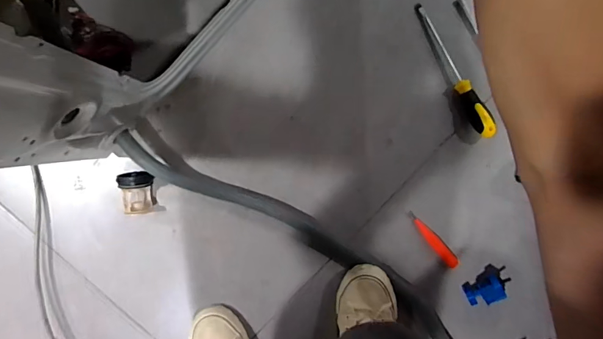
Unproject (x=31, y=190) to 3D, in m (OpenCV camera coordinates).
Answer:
(-0.432, 0.034, 0.621)

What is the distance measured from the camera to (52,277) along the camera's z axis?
2.109ft

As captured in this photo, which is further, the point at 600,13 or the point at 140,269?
the point at 140,269

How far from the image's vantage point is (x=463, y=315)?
682 millimetres

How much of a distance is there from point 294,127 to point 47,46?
0.424 m

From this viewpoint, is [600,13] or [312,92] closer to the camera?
[600,13]

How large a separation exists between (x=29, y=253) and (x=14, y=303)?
0.313ft

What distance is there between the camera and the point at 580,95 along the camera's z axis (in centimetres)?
17.6

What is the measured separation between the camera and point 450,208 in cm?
67.5

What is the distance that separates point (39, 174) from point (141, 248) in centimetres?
20.0

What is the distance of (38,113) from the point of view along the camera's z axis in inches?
12.23

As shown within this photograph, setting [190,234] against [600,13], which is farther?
[190,234]

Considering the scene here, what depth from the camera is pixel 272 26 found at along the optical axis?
613 mm

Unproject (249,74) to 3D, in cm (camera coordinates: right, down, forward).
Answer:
(-8.5, -15.6, 63.4)

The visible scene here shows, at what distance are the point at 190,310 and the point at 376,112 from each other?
1.501 feet

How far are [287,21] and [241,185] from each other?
0.901ft

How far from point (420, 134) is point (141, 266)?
1.715 feet

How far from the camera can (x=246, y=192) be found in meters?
0.647

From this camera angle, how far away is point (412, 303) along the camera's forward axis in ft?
2.184

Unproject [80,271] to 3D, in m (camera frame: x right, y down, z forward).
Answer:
(-0.369, 0.170, 0.650)

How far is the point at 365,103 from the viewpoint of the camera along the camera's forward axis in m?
0.648
